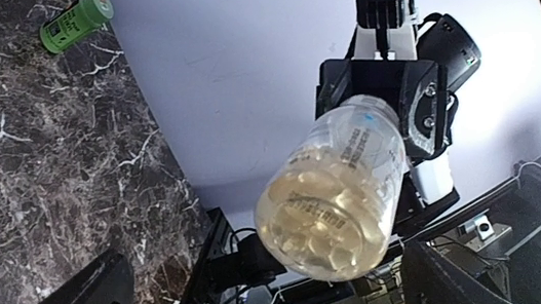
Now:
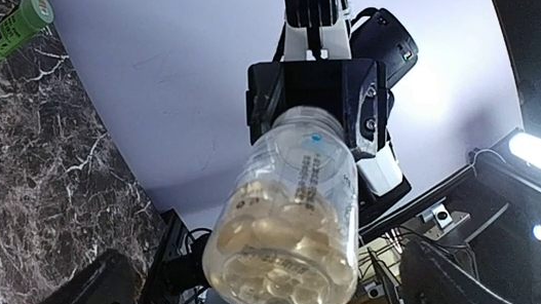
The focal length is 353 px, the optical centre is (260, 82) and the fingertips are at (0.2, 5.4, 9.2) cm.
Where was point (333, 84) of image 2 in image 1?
[396, 83]
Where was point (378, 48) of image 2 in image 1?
[443, 53]
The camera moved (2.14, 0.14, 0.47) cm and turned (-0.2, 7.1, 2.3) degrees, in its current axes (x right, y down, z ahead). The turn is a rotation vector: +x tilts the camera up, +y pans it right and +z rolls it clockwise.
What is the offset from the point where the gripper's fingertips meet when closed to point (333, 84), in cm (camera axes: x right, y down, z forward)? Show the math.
Same point in image 1: (396, 83)
Lens distortion: too large to triangulate
Estimated depth: about 23.6 cm
Right of the camera = (x - centre x) * depth / focal length = (333 - 260) * 23.6 / 353 = 4.9 cm
Down from the camera = (y - centre y) * depth / focal length = (84 - 82) * 23.6 / 353 = 0.1 cm
Offset = (right, down, depth) - fingertips = (4.9, 0.1, 23.6) - (0.2, 5.4, 9.2) = (4.7, -5.3, 14.4) cm
Between the fingers? no
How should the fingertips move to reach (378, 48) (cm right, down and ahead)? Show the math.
Same point in image 1: (443, 53)
Lens distortion: too large to triangulate
Estimated depth: about 30.2 cm
Right of the camera: about 10.5 cm
Down from the camera: about -3.0 cm
Offset = (right, down, depth) - fingertips = (10.5, -3.0, 30.2) - (0.2, 5.4, 9.2) = (10.3, -8.4, 21.0) cm
Between the fingers? no
